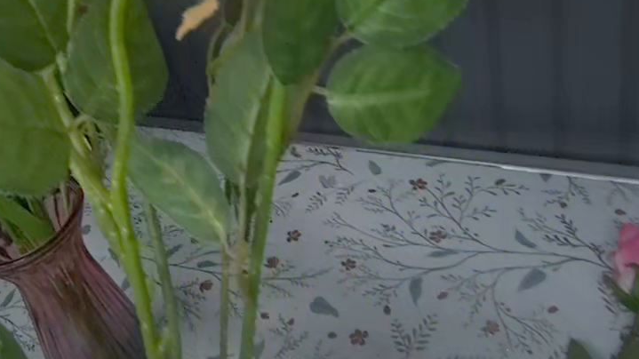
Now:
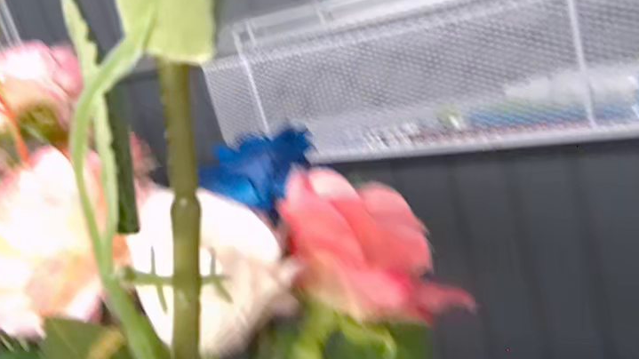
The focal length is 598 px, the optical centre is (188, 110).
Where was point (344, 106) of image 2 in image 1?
out of view
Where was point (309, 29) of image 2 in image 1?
out of view
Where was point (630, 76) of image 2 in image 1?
out of view
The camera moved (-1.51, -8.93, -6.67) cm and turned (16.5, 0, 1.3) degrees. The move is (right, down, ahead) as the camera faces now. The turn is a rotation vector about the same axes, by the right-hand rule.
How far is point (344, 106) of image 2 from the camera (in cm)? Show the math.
Same point in image 1: out of view, so can't triangulate
Depth ≈ 60.5 cm
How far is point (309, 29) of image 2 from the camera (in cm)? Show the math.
Same point in image 1: out of view, so can't triangulate
Depth ≈ 63.9 cm
